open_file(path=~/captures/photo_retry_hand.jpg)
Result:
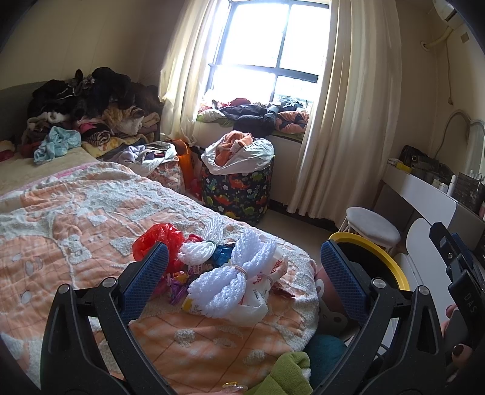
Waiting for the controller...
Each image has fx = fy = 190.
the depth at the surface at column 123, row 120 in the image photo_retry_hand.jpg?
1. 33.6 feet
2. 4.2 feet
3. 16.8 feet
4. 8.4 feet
2

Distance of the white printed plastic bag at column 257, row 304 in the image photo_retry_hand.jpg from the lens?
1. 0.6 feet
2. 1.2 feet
1

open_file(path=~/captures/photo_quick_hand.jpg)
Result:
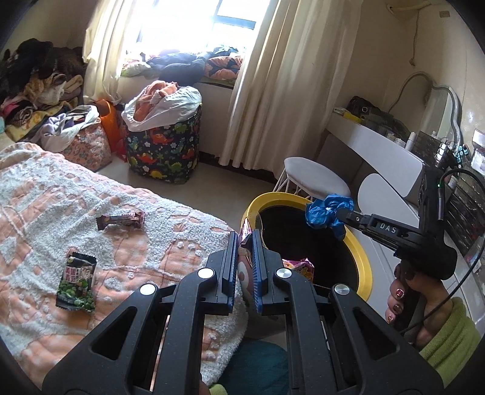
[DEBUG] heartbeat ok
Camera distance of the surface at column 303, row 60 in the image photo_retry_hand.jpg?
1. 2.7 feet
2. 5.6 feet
2

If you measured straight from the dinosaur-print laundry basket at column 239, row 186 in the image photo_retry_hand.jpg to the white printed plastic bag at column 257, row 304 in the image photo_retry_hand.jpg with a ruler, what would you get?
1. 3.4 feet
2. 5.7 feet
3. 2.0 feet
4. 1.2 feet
1

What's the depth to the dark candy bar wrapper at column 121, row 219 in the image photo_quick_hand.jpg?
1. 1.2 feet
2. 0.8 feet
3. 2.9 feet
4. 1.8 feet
2

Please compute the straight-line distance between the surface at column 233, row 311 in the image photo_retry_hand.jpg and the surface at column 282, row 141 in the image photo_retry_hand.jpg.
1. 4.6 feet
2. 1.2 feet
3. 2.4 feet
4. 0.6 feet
1

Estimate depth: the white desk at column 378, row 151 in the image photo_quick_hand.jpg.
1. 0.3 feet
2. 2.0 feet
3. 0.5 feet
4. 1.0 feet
2

